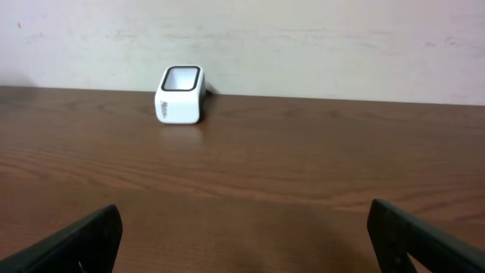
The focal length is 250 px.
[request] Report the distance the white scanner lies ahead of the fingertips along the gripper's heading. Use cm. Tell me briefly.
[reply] 38.7 centimetres ahead.
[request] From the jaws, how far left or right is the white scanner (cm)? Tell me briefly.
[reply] Approximately 11.6 centimetres left.
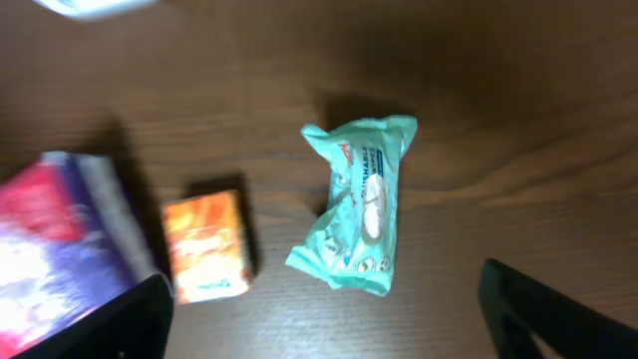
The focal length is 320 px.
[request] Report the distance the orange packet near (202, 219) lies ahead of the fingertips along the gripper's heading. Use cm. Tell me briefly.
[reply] 12.1 centimetres ahead.
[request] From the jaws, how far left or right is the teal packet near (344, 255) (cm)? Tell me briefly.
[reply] Approximately 1.8 centimetres right.
